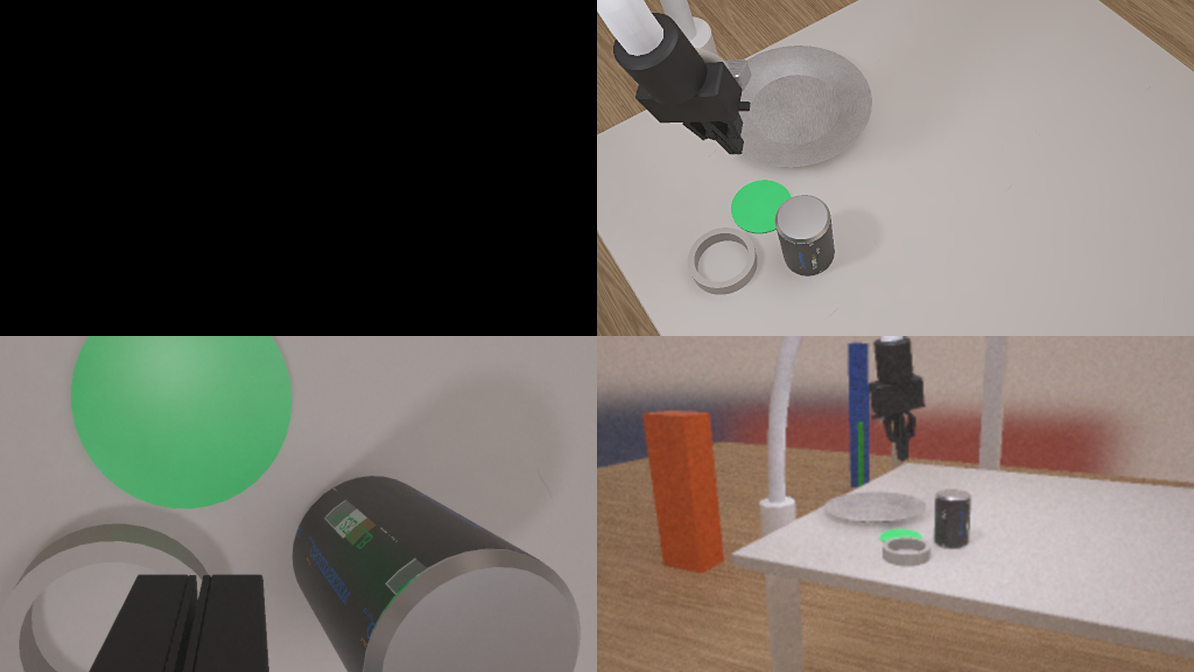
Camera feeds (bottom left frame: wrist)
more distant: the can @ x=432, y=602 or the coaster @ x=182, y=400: The coaster
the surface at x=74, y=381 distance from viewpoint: 22.9 cm
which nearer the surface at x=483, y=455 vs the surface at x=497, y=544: The surface at x=497, y=544
